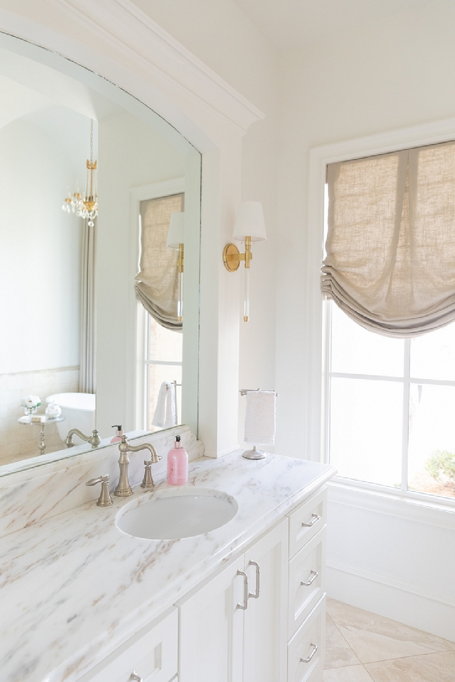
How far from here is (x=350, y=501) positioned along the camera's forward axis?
7.94 ft

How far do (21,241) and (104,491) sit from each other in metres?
0.76

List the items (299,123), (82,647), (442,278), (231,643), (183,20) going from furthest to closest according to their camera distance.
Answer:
(299,123) > (442,278) > (183,20) > (231,643) > (82,647)

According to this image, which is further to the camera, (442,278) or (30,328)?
(442,278)

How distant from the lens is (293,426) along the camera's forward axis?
2.60m

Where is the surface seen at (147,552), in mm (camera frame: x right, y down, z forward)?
(-193, 510, 1099)

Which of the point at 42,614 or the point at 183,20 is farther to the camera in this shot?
the point at 183,20

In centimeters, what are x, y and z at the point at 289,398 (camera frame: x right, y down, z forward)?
(35, 33, 261)

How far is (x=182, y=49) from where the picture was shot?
1612 millimetres

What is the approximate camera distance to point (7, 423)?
1.25 m

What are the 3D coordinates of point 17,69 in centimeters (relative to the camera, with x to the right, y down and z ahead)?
(-57, -74, 124)

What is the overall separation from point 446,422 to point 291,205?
1.42 meters

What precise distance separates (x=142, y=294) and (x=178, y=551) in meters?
0.90

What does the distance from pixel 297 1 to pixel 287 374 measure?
186 centimetres

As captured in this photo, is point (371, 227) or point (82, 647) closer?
point (82, 647)

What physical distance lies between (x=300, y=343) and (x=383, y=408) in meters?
0.56

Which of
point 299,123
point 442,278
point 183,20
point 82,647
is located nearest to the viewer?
point 82,647

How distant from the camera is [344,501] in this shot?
2.44m

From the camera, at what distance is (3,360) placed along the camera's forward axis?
123 cm

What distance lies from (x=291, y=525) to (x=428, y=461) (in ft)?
3.74

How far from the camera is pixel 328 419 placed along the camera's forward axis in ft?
8.38

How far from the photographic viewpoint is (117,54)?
144cm

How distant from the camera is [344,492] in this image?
2.44m
